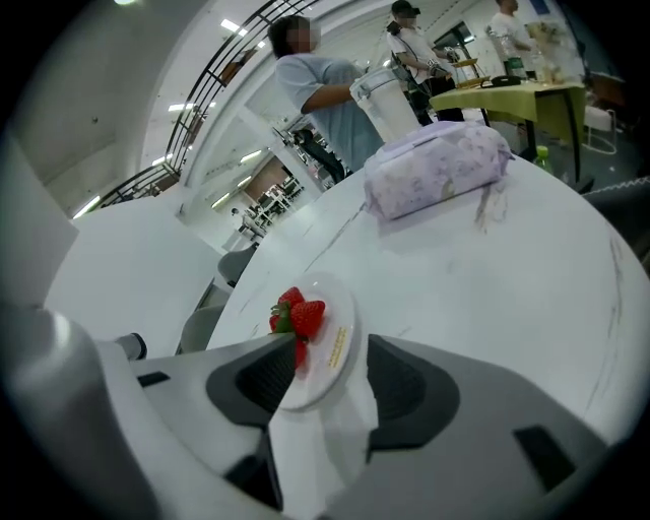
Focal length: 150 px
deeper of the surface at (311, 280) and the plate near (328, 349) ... surface at (311, 280)
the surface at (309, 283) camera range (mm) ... 211
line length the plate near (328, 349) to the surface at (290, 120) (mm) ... 3358
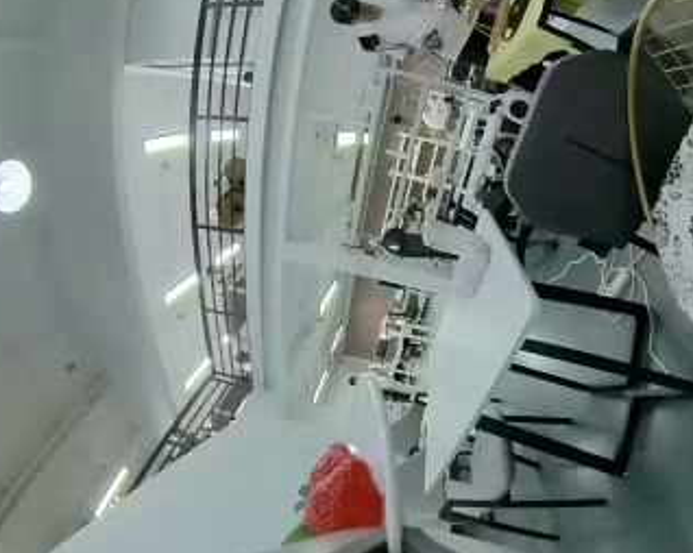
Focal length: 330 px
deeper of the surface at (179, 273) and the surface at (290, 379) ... surface at (179, 273)
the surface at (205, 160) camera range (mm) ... 4165
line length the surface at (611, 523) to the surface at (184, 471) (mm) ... 2717
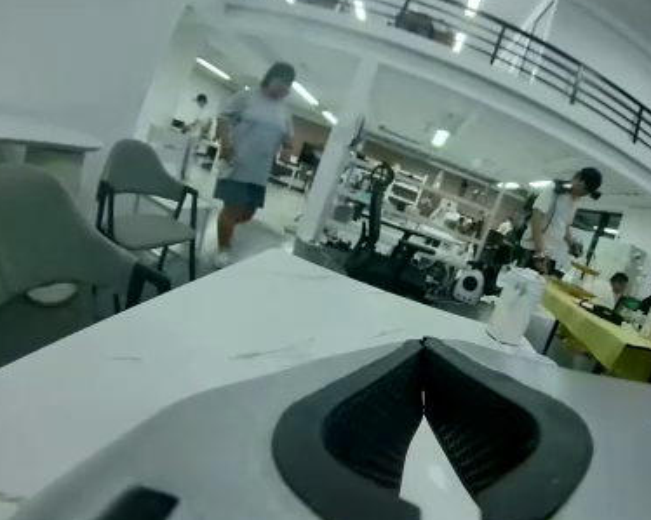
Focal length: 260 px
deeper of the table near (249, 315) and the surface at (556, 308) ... surface at (556, 308)
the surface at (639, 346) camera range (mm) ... 633
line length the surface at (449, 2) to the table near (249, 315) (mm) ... 4190
